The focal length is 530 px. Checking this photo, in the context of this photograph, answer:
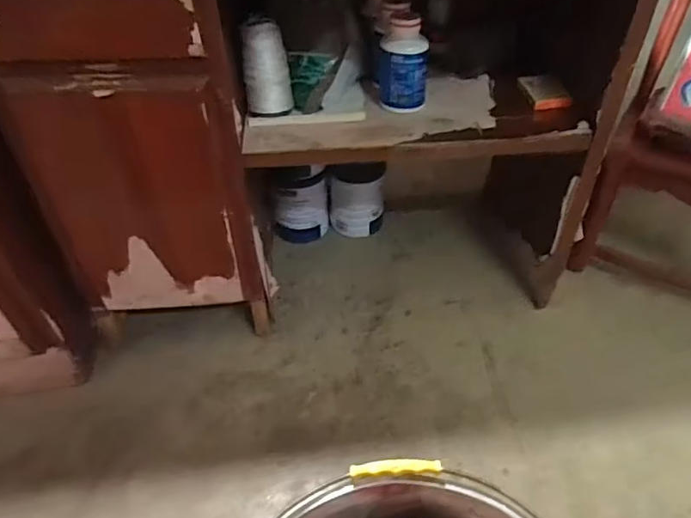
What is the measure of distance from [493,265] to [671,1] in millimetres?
616

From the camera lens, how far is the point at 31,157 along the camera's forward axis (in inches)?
29.00

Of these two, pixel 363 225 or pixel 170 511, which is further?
pixel 363 225

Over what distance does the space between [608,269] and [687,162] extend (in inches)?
10.44

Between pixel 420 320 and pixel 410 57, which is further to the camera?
pixel 420 320

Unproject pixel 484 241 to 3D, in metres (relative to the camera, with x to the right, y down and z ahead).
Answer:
(0.330, -0.040, 1.233)

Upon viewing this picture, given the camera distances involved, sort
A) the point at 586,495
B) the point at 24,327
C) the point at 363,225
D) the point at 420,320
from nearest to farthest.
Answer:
the point at 586,495, the point at 24,327, the point at 420,320, the point at 363,225

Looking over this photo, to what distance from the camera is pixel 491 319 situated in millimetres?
1022

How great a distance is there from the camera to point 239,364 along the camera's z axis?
1027 millimetres

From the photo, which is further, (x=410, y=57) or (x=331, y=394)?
(x=331, y=394)

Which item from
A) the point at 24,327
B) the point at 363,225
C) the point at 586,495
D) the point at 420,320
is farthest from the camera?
the point at 363,225

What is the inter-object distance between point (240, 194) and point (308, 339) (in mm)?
394

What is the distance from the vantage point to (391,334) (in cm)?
100.3

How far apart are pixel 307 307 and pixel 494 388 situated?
1.362ft

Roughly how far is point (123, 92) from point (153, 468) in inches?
23.22

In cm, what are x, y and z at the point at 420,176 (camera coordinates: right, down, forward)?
(18.0, -19.4, 124.8)

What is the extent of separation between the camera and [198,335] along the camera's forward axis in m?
1.063

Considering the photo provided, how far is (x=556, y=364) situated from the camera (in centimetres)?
96.3

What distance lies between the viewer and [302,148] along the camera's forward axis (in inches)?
30.76

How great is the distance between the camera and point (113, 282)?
35.17 inches

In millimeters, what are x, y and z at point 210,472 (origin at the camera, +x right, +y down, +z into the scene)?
(-218, 349, 880)

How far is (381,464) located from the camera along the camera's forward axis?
0.530 meters

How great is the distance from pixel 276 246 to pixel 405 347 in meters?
0.420
